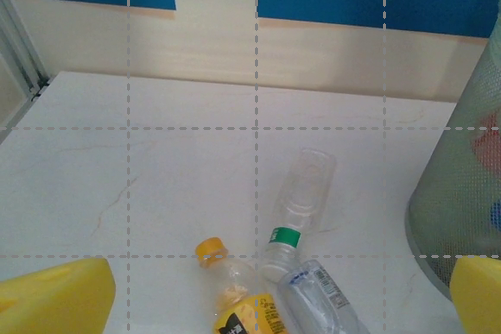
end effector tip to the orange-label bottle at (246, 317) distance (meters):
0.226
